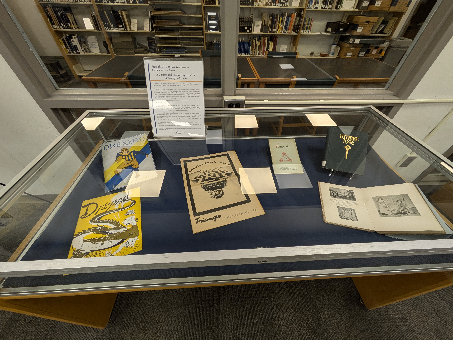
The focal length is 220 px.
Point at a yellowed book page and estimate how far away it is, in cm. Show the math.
Location: (217, 191)
Edge pixels: (196, 157), (234, 222)
Span in the image = √((234 - 196)² + (222 - 157)²) = 75 px
True span ≈ 30.2 cm
Depth = focal length · true span / span in the image = 220 · 30.2 / 75 = 88.6 cm
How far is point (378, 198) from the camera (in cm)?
85.1
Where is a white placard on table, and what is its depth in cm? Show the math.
Location: (175, 97)
Edge pixels: (170, 60), (182, 136)
Span in the image = √((182 - 170)² + (136 - 60)²) = 77 px
True span ≈ 31.3 cm
Depth = focal length · true span / span in the image = 220 · 31.3 / 77 = 89.4 cm
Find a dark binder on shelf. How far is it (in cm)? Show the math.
Location: (345, 150)
Edge pixels: (329, 126), (361, 174)
Span in the image = √((361 - 329)² + (174 - 126)²) = 58 px
True span ≈ 27.1 cm
Depth = focal length · true span / span in the image = 220 · 27.1 / 58 = 102.8 cm
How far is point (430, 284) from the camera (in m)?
0.884
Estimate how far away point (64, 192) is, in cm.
89.0
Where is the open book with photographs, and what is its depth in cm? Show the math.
Location: (379, 209)
Edge pixels: (320, 200), (437, 219)
Span in the image = √((437 - 320)² + (219 - 200)²) = 119 px
True span ≈ 45.1 cm
Depth = focal length · true span / span in the image = 220 · 45.1 / 119 = 83.4 cm
